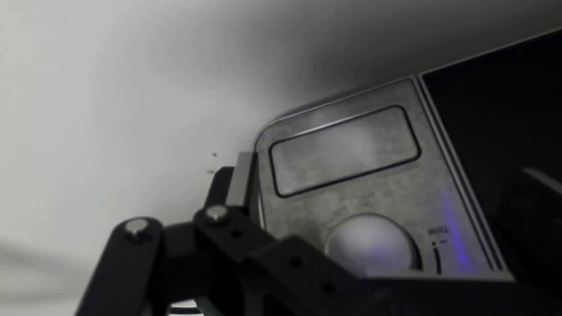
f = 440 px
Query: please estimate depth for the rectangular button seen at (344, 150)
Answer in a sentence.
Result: In camera coordinates, the rectangular button seen at (344, 150) has a depth of 18.4 cm.
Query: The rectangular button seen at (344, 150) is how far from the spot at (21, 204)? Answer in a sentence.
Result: The estimated distance from the rectangular button seen at (344, 150) to the spot at (21, 204) is 19.3 cm.
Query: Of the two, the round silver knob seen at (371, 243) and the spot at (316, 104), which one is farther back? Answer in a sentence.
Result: For the round silver knob seen at (371, 243) versus the spot at (316, 104), the deeper object is the spot at (316, 104).
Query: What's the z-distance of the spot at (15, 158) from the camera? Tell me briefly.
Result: The spot at (15, 158) sits 22.0 cm from the camera.
